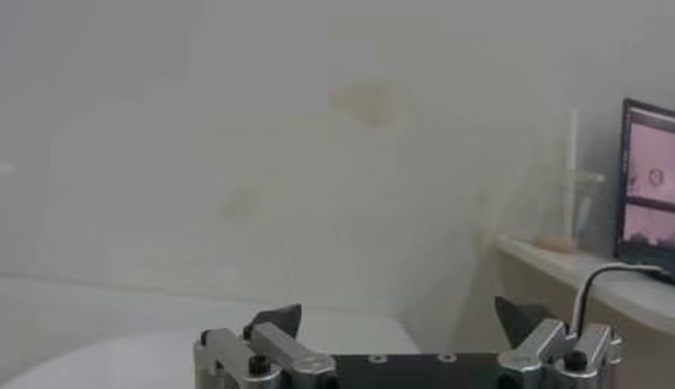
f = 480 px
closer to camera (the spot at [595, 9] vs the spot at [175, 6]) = the spot at [175, 6]
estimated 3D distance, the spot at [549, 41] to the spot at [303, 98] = 41 cm
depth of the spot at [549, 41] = 76 cm
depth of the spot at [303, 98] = 70 cm
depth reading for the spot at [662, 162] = 74 cm
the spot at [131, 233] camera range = 68 cm
